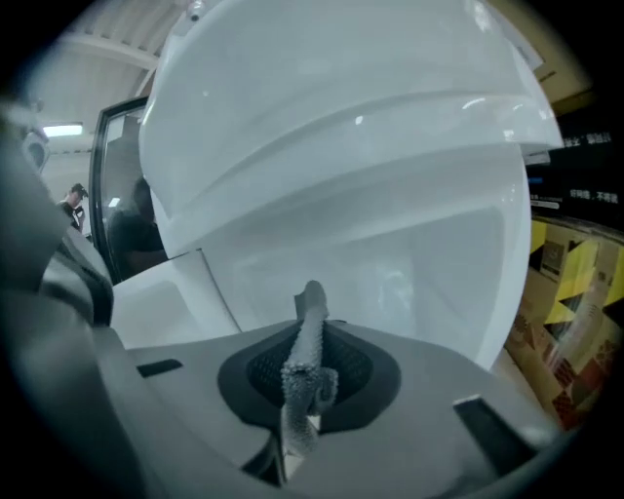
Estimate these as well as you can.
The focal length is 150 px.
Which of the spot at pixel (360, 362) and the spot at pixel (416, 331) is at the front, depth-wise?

The spot at pixel (360, 362) is nearer.

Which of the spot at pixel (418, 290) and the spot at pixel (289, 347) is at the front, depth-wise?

The spot at pixel (289, 347) is nearer.

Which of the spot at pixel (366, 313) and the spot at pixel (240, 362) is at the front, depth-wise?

The spot at pixel (240, 362) is nearer.

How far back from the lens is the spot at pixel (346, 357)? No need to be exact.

It's roughly 7 centimeters from the lens.

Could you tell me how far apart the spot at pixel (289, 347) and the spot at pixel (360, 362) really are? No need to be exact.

It's about 4 centimeters.

